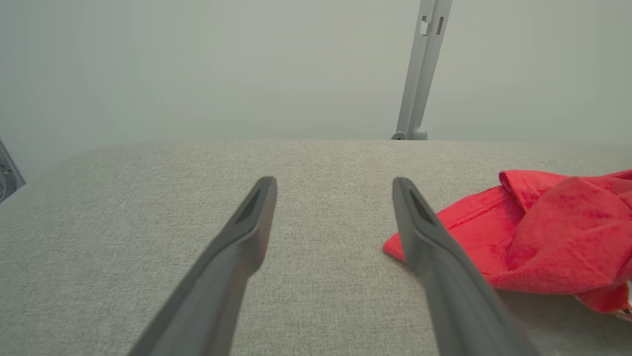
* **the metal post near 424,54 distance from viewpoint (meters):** 0.638
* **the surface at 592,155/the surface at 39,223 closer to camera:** surface at 39,223
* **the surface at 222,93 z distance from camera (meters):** 0.659
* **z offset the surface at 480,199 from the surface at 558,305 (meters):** 0.077
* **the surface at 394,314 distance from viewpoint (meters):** 0.194
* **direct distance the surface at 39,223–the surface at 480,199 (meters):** 0.414
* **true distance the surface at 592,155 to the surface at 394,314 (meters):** 0.428
